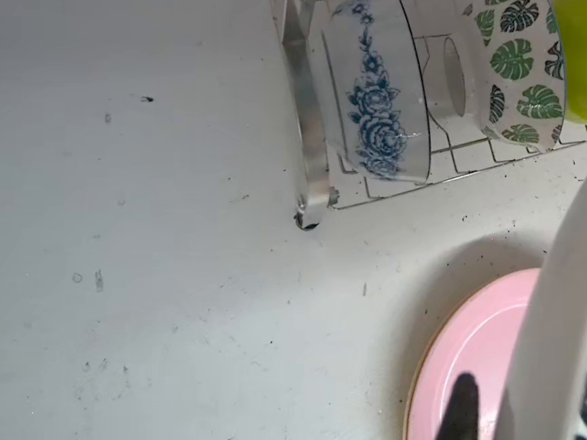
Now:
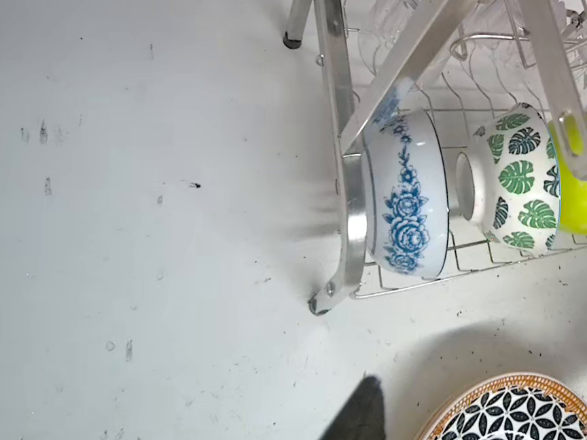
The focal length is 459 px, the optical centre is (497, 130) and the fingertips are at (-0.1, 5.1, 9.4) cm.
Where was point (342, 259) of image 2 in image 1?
[302, 165]
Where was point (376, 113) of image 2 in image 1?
out of view
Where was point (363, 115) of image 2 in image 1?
out of view
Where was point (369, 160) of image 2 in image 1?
[326, 49]
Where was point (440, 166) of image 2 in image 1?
[411, 50]
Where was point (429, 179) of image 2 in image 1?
[397, 66]
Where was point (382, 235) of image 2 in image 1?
[352, 137]
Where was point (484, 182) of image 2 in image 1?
[474, 70]
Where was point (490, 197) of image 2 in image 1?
[482, 86]
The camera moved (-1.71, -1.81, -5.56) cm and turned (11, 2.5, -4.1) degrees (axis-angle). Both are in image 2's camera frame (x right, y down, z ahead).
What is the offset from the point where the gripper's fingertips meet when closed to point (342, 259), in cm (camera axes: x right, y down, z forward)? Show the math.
In image 1: (302, 165)
Lens distortion: small
With the camera's turn undone = (302, 165) rotated by (-11, -2.5, 4.1) degrees = (266, 242)
Shift in x = 266 − 342 = -76 px
Pixels from centre = 266 − 497 = -231 px
Depth = (focal length × move right − pixels from centre × move ahead) ÷ shift = (459 × (-1.71) − (-231) × (-5.56)) ÷ (-76) = (-784.89 − 1284.36) ÷ (-76) = -2069.25 ÷ (-76) = 27.2 cm
Right of the camera ≈ -9.1 cm
Down from the camera ≈ 7.1 cm
Offset = (right, down, depth) − fingertips = (-9.1, 7.1, 27.2) − (-0.1, 5.1, 9.4) = (-9.0, 2.0, 17.8) cm
Between the fingers? no
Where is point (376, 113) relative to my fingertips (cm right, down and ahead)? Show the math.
In image 1: out of view, so can't triangulate
Depth by eye ≈ 22.5 cm
Right of the camera = (x − centre x) × depth ÷ focal length = (376 − 497) × 22.5 ÷ 459 = -5.9 cm
Down from the camera = (y − centre y) × depth ÷ focal length = (113 − 130) × 22.5 ÷ 459 = -0.8 cm
Offset = (right, down, depth) − fingertips = (-5.9, -0.8, 22.5) − (-0.1, 5.1, 9.4) = (-5.8, -5.9, 13.1) cm
Between the fingers? no
